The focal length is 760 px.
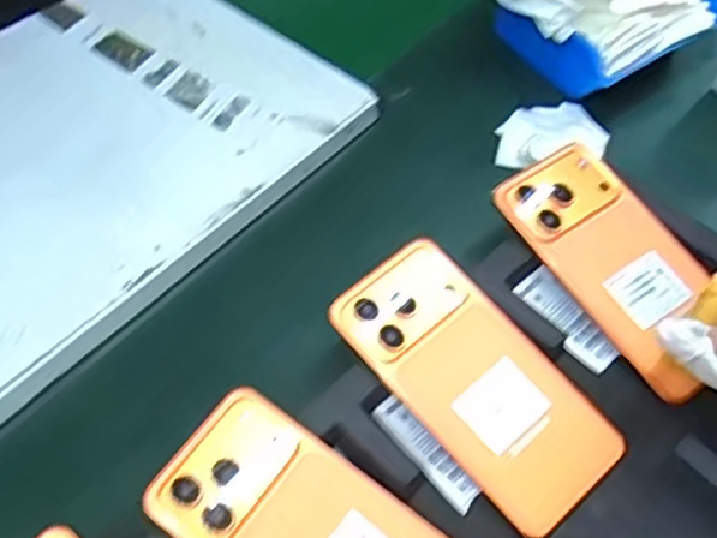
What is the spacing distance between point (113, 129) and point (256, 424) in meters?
0.27

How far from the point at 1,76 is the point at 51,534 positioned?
38.8 cm

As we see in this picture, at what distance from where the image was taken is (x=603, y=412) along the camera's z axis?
0.41 metres

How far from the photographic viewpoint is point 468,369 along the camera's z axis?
41.3 cm

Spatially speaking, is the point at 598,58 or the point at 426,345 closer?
the point at 426,345

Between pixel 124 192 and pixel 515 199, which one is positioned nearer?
pixel 515 199

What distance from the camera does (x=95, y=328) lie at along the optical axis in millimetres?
459

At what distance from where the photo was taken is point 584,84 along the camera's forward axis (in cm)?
53.9

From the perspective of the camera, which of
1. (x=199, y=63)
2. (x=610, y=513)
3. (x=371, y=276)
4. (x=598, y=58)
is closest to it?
(x=610, y=513)

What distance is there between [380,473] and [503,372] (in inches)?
3.42

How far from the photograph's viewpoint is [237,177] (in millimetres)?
518

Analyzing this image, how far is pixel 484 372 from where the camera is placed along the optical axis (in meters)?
0.41

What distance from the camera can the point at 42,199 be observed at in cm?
51.5

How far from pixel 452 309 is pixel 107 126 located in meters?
0.30

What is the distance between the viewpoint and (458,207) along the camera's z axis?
1.705 feet

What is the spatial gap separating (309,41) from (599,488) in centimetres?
134.7

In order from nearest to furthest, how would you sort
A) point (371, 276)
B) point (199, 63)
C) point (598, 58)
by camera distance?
point (371, 276)
point (598, 58)
point (199, 63)

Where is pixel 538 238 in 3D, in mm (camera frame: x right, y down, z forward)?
(107, -18, 451)

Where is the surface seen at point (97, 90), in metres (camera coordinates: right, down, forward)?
(-0.197, -0.135, 0.579)

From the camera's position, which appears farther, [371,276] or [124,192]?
[124,192]

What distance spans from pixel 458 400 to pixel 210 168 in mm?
240

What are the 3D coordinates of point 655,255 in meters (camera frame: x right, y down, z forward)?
(0.178, -0.008, 0.451)

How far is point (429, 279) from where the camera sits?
1.411ft
